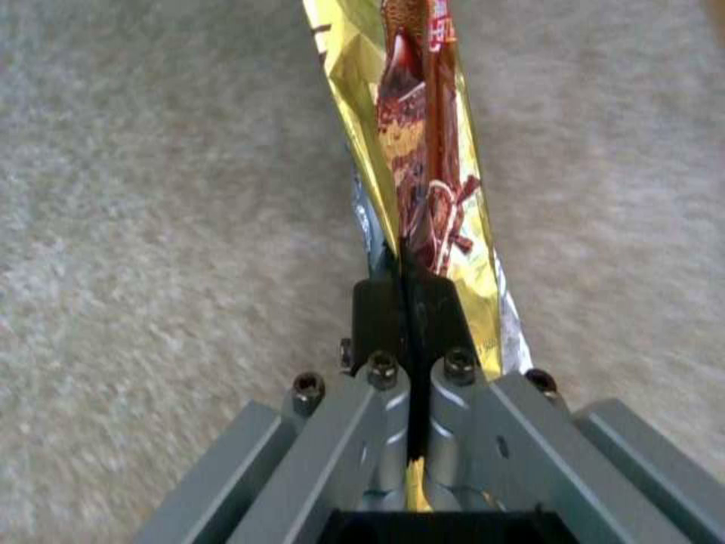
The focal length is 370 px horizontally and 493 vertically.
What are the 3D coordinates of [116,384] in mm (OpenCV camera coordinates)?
(-78, 27, 115)

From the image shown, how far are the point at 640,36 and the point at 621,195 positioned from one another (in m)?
0.099

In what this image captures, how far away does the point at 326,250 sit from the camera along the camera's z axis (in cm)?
14.3

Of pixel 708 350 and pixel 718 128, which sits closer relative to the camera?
pixel 708 350

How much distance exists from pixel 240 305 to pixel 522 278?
0.388 feet

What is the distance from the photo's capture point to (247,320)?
0.129 m

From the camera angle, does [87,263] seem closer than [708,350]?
Yes

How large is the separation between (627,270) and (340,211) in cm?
14.1

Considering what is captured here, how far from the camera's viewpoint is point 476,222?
13.7 centimetres

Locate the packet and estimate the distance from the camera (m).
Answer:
[423, 152], 0.131 m

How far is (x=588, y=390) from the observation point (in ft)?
0.502

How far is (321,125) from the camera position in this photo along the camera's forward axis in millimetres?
157

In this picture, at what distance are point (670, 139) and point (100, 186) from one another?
0.934 feet

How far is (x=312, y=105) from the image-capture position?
159 millimetres

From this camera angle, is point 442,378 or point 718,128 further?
point 718,128

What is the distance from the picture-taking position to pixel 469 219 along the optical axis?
0.447 ft

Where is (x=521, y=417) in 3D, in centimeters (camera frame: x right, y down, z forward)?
(3.2, 2.2, 7.4)

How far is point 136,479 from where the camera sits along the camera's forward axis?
110 mm
